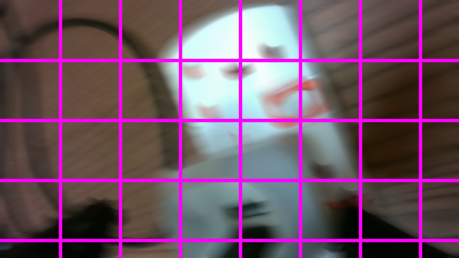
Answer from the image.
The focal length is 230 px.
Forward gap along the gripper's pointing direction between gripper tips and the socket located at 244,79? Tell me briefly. I'd say 3.3 cm.
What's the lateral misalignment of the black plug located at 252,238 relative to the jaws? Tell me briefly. Around 0.8 cm right.
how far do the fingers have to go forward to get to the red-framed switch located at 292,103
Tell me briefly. Something like 2.3 cm.
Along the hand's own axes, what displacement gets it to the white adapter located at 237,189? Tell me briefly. Move 0.3 cm right, 1.9 cm up and 0.9 cm back.
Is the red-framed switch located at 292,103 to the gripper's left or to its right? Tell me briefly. Right, judging by the image.
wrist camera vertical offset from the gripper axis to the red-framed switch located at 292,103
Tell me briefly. 3.9 cm up relative to the gripper axis.
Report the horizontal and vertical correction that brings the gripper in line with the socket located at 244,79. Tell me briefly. Just 0.7 cm right and 4.8 cm up.
